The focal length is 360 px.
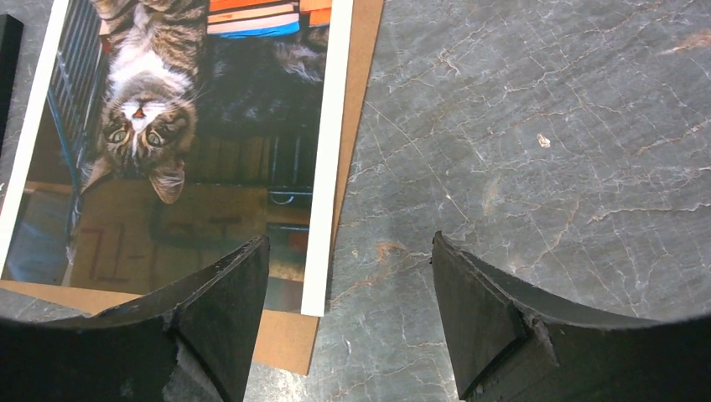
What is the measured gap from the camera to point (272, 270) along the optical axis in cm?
25.3

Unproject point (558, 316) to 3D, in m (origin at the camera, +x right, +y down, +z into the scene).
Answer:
(0.039, 0.022, 0.068)

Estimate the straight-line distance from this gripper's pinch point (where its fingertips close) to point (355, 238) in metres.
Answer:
0.097

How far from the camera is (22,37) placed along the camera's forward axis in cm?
35.0

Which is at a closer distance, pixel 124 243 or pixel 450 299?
pixel 450 299

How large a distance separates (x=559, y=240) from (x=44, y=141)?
420mm

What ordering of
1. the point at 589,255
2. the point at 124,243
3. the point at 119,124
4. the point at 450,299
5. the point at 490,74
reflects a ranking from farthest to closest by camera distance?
the point at 119,124
the point at 124,243
the point at 490,74
the point at 589,255
the point at 450,299

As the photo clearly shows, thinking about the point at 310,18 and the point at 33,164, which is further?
the point at 33,164

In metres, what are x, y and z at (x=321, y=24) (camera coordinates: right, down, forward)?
(-0.025, -0.139, 0.282)

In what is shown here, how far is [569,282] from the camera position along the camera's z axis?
215 millimetres

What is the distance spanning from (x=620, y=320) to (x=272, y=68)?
27.4 cm

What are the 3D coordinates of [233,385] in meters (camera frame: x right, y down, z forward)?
(-0.034, 0.053, 0.103)

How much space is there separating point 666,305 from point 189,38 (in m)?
0.388

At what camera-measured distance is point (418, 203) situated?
24.2cm

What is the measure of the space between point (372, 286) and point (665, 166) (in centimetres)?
19.3

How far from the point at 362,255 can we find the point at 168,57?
0.238 metres

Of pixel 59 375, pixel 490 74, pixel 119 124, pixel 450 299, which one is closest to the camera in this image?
pixel 59 375

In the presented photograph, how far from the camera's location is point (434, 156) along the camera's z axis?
9.68 inches

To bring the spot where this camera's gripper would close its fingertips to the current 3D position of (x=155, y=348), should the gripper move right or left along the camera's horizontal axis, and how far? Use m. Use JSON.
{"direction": "left", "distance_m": 0.033}

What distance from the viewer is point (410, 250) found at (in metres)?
0.237

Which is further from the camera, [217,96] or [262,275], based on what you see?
[217,96]

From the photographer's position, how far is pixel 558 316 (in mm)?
67

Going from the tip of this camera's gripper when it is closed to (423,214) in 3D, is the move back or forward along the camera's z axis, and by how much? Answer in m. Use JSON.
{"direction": "forward", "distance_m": 0.090}

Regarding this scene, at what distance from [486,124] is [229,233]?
0.196 metres

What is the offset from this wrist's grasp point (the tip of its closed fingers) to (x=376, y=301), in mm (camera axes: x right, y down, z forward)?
(16, 48, 86)

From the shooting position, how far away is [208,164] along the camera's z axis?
279mm

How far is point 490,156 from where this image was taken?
9.38 inches
